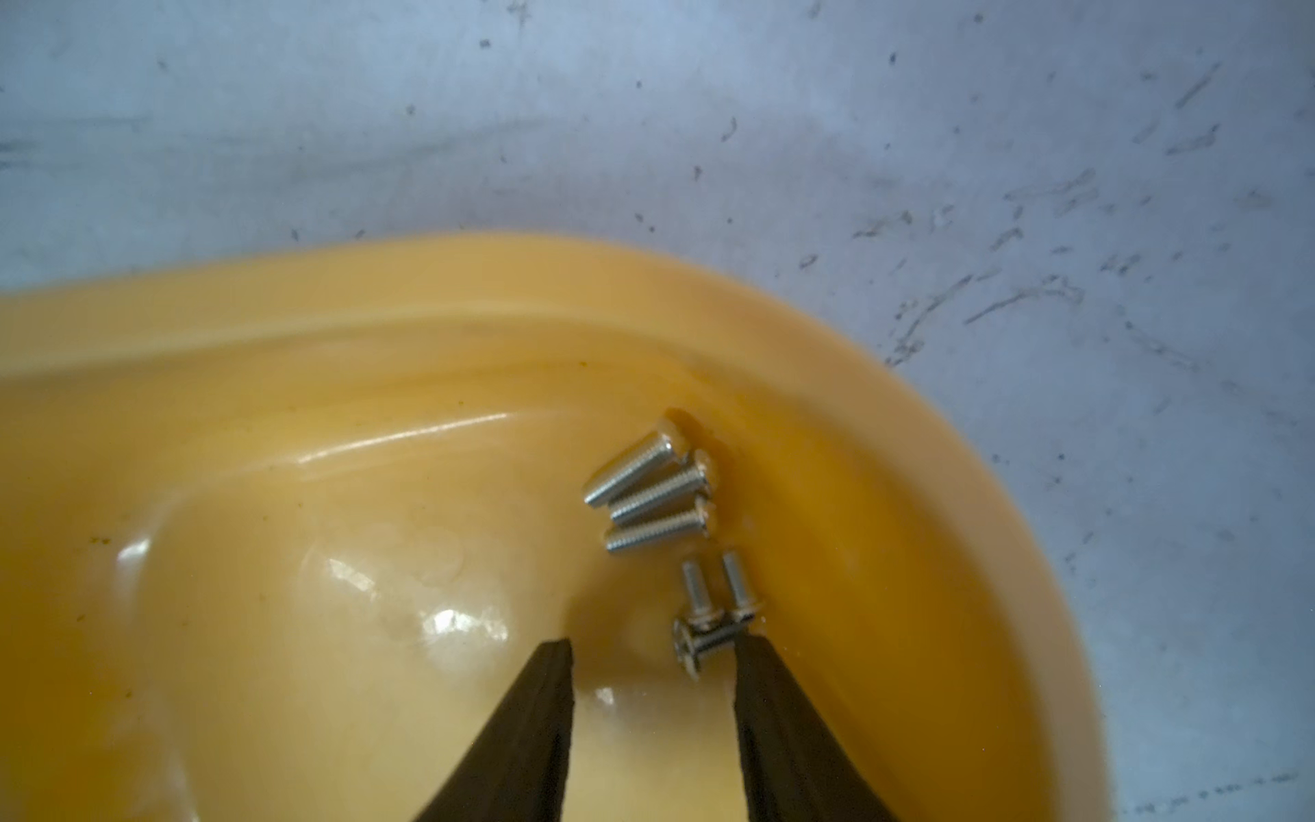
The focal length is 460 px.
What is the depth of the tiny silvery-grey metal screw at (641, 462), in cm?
9.6
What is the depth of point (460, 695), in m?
0.103
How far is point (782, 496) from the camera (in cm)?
10.1
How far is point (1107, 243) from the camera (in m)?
0.102
